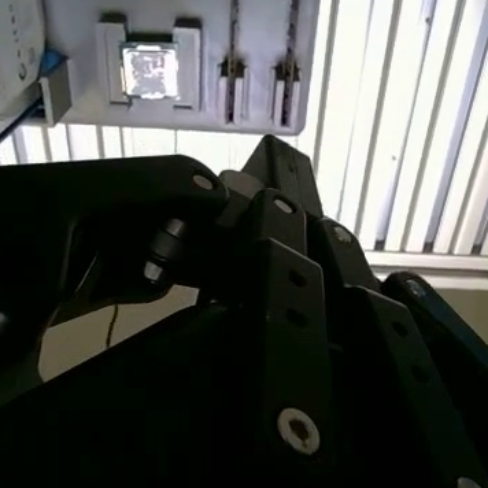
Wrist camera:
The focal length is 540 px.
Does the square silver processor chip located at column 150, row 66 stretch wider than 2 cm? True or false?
True.

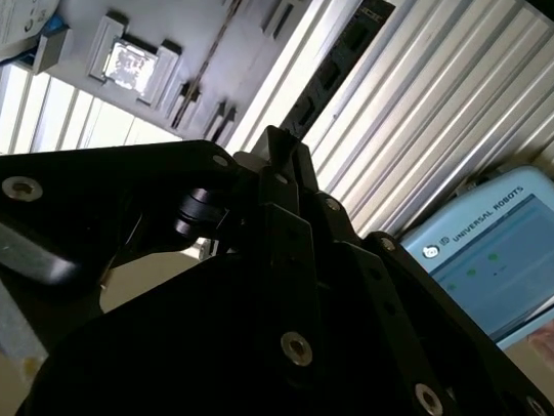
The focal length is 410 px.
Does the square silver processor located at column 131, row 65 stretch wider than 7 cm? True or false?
False.

